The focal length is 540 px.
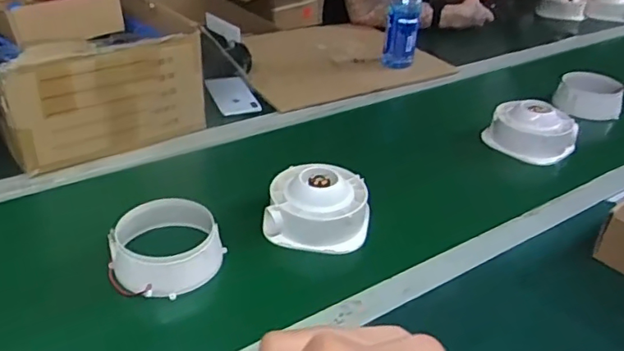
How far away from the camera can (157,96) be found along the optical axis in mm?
834

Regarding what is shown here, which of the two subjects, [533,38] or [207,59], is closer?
[207,59]

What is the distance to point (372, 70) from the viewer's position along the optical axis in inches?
47.10

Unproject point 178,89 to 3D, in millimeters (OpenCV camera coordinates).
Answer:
(-209, -134, 847)

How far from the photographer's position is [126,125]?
0.826m

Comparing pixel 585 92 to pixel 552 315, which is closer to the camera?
pixel 552 315

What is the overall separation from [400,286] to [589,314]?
0.214 metres

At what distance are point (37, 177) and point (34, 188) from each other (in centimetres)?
2.3

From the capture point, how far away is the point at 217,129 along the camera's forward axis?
918 millimetres

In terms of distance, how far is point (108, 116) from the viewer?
2.642 feet

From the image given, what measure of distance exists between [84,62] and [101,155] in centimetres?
14.6

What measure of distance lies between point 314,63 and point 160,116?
0.454 metres

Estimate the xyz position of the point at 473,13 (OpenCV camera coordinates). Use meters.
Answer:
(0.399, -0.401, 1.335)

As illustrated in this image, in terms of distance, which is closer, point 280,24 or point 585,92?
point 585,92

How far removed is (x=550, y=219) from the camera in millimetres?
721

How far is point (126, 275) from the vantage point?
0.615 meters

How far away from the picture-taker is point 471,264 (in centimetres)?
65.1

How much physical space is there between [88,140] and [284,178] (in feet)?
1.000

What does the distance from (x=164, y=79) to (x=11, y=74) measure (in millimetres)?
212

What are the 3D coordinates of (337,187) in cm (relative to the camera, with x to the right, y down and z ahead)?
(3.4, 1.6, 71.5)

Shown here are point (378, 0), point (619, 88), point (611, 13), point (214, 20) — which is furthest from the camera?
point (611, 13)

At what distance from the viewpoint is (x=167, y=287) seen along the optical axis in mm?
606

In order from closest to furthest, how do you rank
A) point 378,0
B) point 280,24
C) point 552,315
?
point 552,315 → point 378,0 → point 280,24
